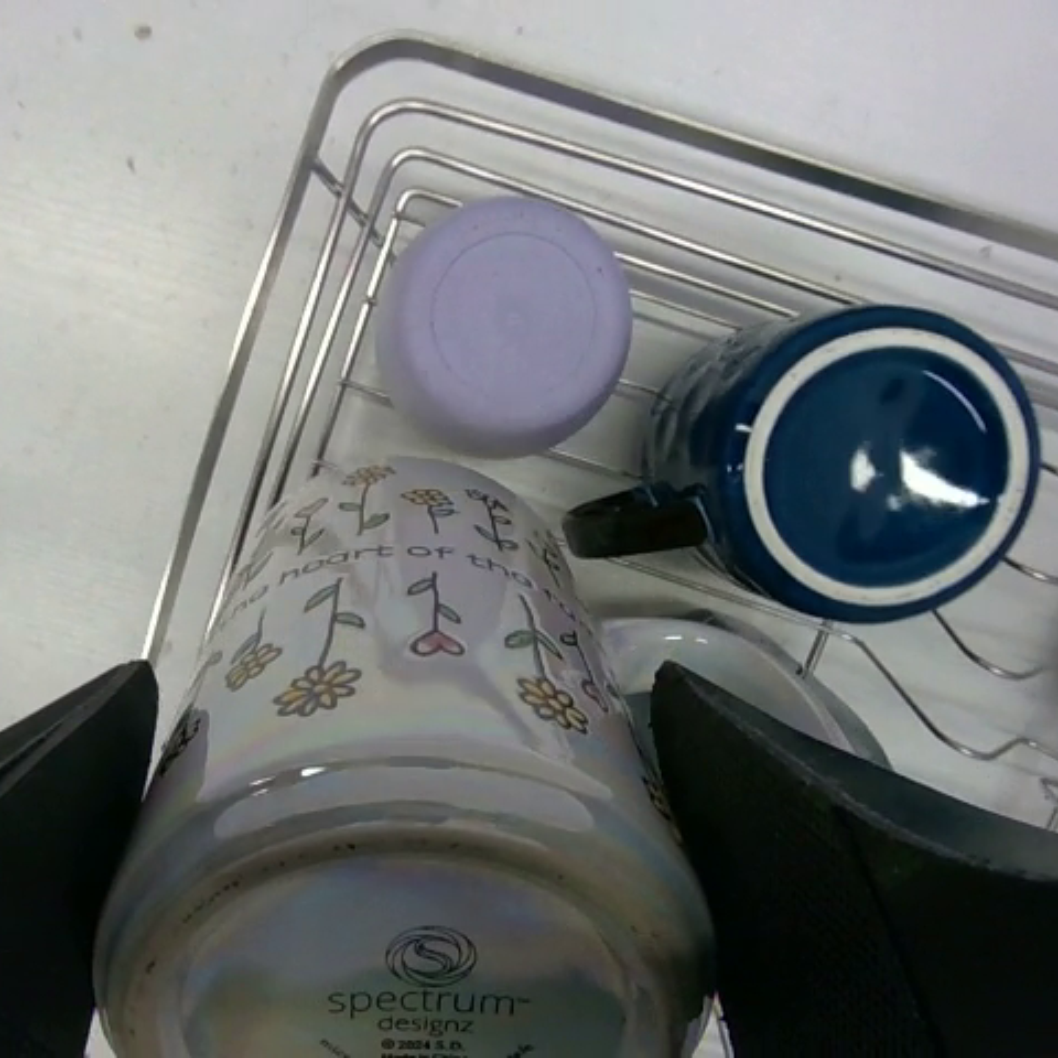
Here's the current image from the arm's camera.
Q1. 10cm wide hole, the cup @ (x=847, y=457) pass or not
A1. yes

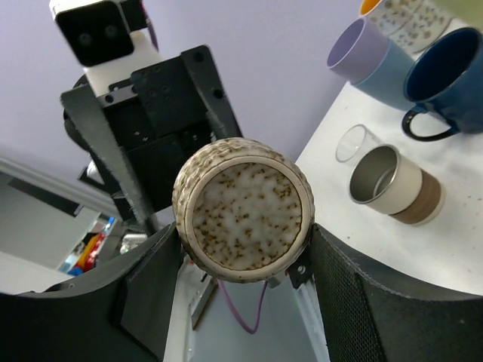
Q2. 5.2cm wide hole, the speckled cream cup @ (x=244, y=207) pass or not
A2. no

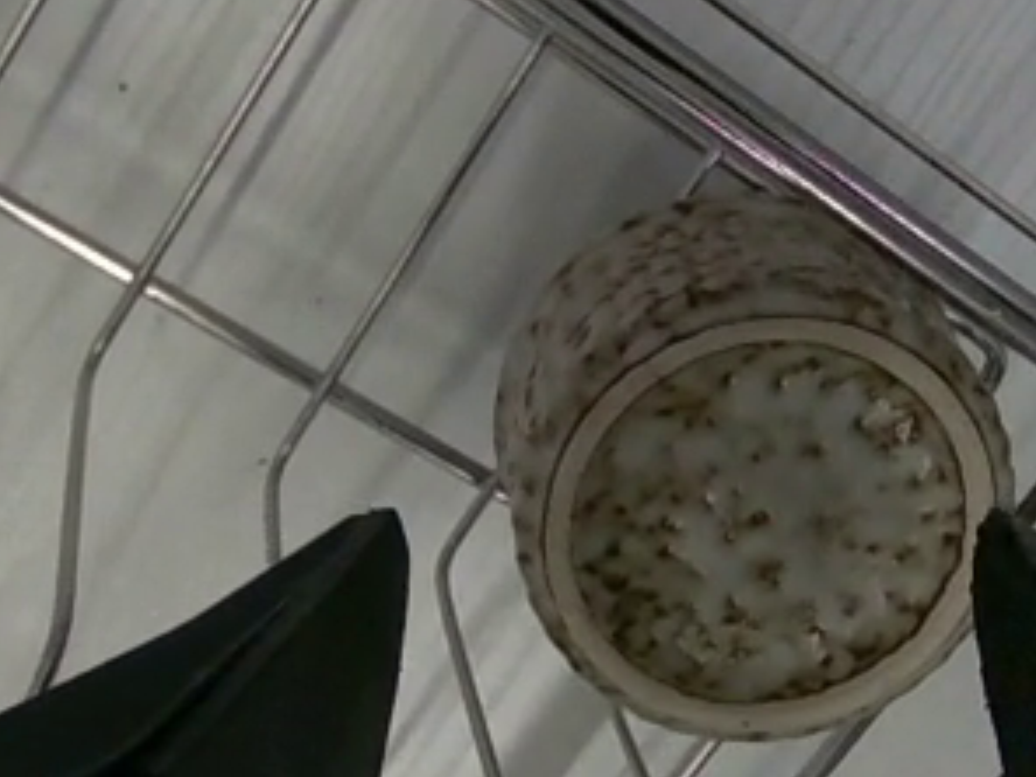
Q3. 4.3cm wide hole, the speckled cup pass or not
A3. no

